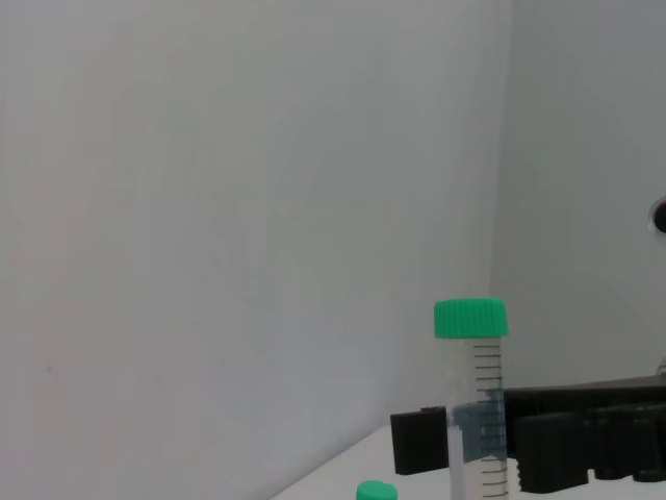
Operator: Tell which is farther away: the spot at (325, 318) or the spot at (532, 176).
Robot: I'd go with the spot at (532, 176).
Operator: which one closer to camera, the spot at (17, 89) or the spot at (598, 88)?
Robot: That would be the spot at (17, 89).
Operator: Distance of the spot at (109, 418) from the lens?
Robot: That's 43.9cm.
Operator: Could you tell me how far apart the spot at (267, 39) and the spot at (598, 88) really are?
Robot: Roughly 64.2cm in a straight line.
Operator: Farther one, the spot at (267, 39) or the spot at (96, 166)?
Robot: The spot at (267, 39), it's more distant.
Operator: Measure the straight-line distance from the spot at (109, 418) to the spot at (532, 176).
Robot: About 79.7cm, straight-line.
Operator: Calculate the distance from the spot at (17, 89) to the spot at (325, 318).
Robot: Estimated: 37.7cm.
